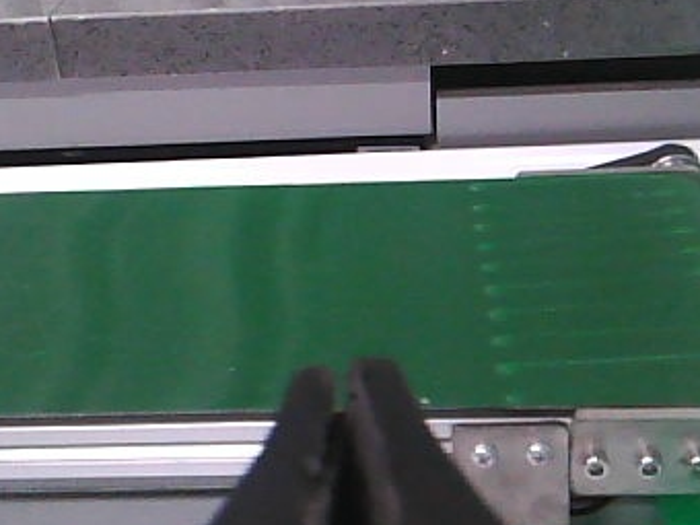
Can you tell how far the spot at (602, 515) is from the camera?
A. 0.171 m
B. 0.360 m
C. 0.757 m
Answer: B
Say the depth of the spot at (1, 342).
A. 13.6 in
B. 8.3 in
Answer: A
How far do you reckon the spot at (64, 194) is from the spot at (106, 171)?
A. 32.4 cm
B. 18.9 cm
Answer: B
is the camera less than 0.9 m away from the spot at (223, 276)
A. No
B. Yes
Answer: B
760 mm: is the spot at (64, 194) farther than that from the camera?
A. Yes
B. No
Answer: B
